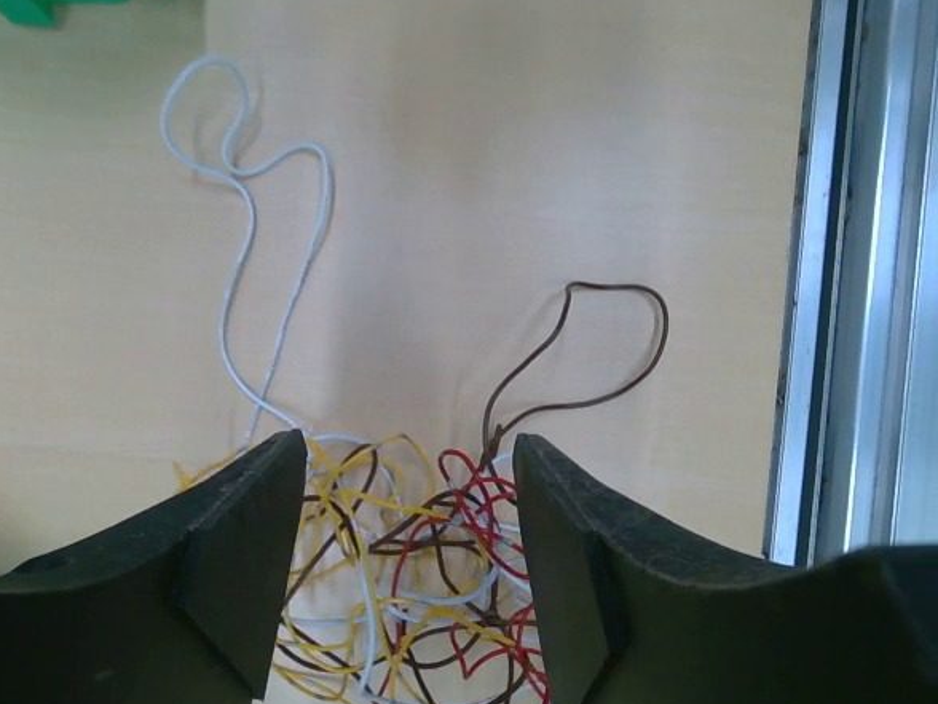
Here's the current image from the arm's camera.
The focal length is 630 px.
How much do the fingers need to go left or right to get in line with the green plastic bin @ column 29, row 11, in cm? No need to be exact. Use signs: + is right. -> -13
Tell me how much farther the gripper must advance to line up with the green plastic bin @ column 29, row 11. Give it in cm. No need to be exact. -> 15
